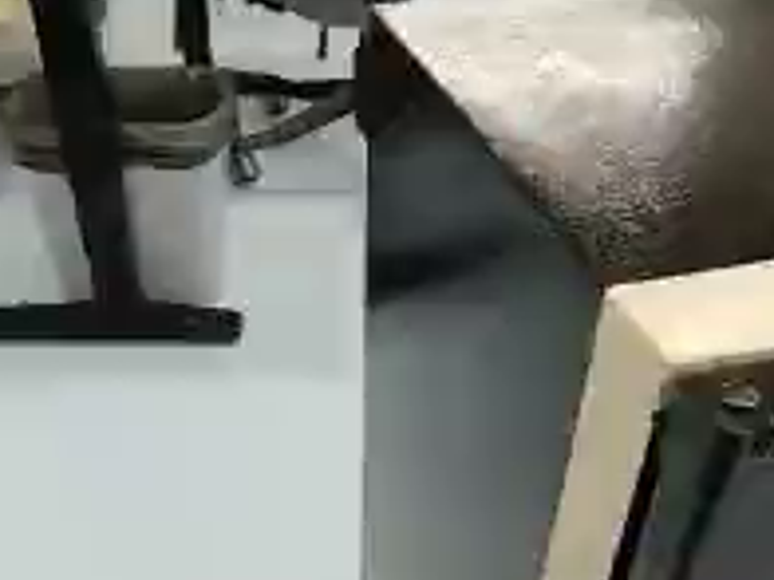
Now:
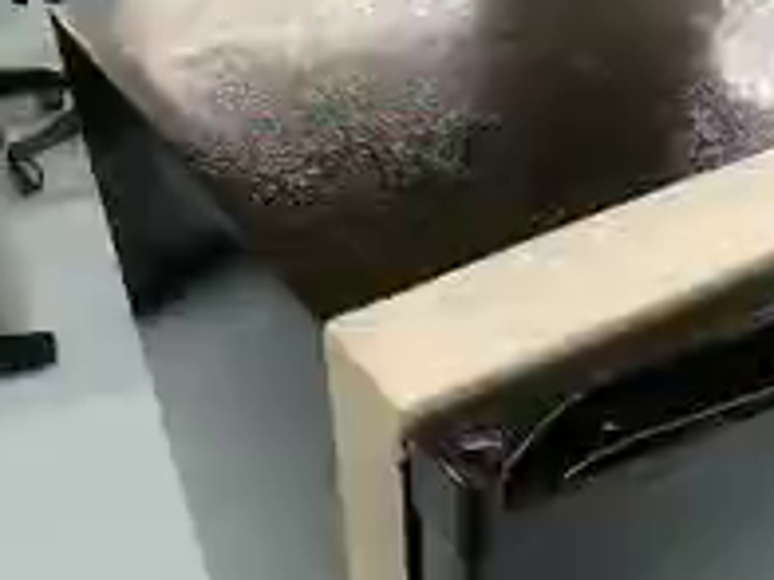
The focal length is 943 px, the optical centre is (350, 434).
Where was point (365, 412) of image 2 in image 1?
[630, 366]
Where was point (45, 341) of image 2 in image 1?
[232, 318]
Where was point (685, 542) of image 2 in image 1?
out of view
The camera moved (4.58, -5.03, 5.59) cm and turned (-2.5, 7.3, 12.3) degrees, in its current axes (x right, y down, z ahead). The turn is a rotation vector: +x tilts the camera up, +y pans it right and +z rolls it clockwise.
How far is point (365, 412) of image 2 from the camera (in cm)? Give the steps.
Same point in image 1: (630, 366)
Lens distortion: small
Corrected for the turn = (630, 366) rotated by (2.5, -7.3, -12.3) degrees = (481, 283)
Shift in y = 283 - 412 = -129 px
Pixels from centre = 283 - 434 = -151 px
Depth = (focal length · move down - pixels from centre · move ahead) / shift = (943 · (-5.03) - (-151) · 5.59) / (-129) = (-4743.29 - (-844.09)) / (-129) = -3899.2 / (-129) = 30.2 cm
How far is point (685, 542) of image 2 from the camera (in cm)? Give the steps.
Same point in image 1: out of view, so can't triangulate
Depth by eye ≈ 33.0 cm
